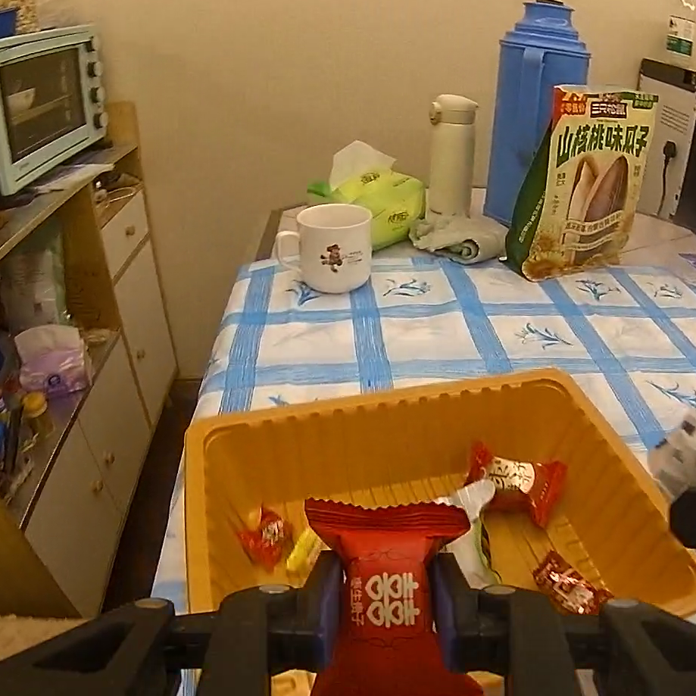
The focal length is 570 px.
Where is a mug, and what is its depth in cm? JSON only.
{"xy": [335, 232], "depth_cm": 57.0}
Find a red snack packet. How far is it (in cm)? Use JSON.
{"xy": [528, 485], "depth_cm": 36.9}
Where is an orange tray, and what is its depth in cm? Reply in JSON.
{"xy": [381, 448], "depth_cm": 39.3}
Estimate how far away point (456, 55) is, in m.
1.092
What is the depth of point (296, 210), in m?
0.851
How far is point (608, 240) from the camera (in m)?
0.692
